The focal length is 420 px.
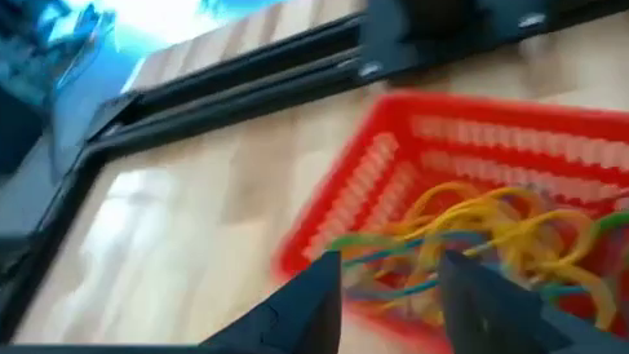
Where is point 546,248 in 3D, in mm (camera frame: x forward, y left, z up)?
(171, -101, -31)

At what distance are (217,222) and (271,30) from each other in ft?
0.771

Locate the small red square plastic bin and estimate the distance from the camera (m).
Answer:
(546, 233), 0.176 m

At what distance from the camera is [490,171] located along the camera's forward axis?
0.668ft

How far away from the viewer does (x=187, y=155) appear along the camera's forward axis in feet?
1.263

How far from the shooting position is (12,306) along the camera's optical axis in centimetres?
35.6

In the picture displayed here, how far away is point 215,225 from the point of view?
0.308 m

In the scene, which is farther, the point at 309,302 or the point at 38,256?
the point at 38,256

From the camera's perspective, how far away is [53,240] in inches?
15.41

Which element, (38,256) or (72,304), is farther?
(38,256)

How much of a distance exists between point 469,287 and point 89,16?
4.522 m

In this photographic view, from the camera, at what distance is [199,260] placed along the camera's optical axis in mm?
294

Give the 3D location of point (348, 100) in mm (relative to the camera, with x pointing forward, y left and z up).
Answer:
(319, -26, 58)

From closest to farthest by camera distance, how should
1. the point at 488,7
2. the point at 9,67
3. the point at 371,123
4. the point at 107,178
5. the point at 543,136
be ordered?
the point at 543,136 < the point at 371,123 < the point at 488,7 < the point at 107,178 < the point at 9,67

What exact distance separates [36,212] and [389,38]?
0.353 meters

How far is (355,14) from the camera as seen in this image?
34.8cm

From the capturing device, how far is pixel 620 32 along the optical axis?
23.0 centimetres

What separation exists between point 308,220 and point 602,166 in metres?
0.126
